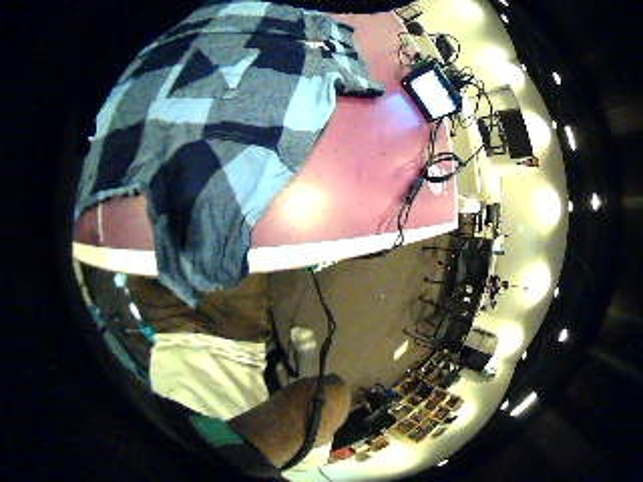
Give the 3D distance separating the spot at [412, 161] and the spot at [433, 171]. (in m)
Estimated: 0.095 meters.
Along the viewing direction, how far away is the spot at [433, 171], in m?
About 0.301 meters.
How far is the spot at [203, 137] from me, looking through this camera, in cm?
The depth is 10.2 centimeters.
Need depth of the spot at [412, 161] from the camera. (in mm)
255 millimeters from the camera.
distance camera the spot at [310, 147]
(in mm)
Depth: 150 millimeters.
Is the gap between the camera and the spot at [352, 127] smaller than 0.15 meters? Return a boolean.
false
